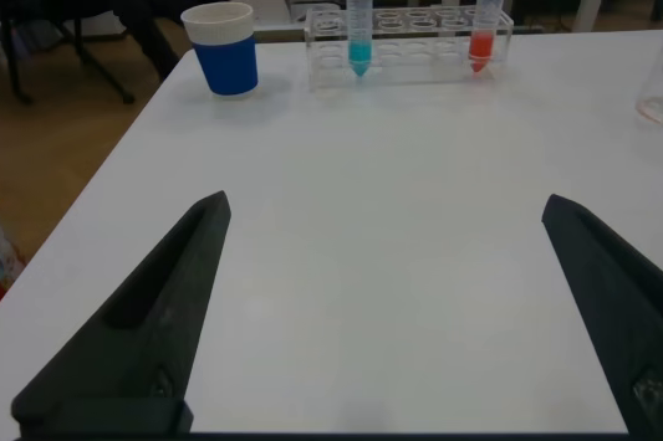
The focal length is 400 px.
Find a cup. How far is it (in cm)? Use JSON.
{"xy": [219, 22], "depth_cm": 41.6}
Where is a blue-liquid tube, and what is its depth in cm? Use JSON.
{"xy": [363, 55], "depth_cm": 47.9}
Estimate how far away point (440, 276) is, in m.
0.289
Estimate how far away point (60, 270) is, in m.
0.300
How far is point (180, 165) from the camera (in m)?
0.392
